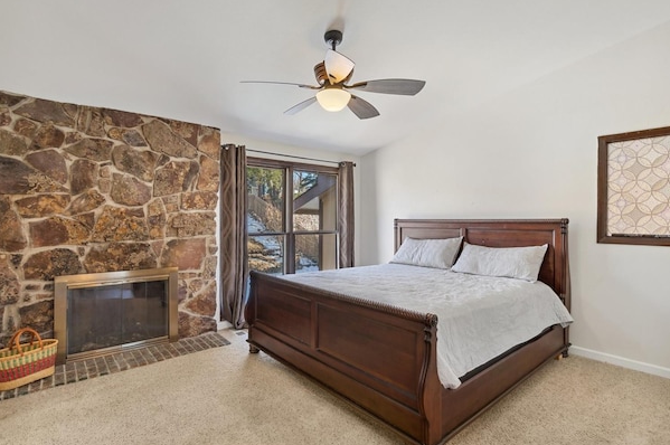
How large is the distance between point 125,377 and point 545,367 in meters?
3.59

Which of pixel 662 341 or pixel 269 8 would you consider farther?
pixel 662 341

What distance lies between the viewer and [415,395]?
190cm

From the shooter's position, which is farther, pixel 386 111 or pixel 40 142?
pixel 386 111

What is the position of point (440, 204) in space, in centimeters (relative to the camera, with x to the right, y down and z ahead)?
(137, -24, 449)

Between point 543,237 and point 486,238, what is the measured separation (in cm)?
59

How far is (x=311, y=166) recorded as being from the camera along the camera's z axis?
499cm

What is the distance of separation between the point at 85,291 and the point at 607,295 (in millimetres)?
4854

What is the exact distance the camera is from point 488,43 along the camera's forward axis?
2.84 metres

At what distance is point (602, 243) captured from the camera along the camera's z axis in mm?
3146

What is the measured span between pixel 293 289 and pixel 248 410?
95 centimetres

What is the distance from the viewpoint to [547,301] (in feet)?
9.78

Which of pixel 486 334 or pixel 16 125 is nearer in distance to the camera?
pixel 486 334

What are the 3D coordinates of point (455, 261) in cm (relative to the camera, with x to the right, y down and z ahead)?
(139, 44, 394)

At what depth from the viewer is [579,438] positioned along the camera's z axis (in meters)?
2.04

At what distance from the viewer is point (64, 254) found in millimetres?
3146

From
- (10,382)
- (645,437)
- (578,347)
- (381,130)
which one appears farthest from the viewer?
(381,130)

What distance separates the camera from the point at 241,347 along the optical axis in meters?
3.55

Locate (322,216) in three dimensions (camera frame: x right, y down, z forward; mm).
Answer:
(-187, -93, 5280)

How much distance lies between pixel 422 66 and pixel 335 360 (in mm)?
2583

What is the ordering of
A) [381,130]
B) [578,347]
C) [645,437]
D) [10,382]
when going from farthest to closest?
[381,130] > [578,347] > [10,382] > [645,437]

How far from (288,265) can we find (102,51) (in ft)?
10.2

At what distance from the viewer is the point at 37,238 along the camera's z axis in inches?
119
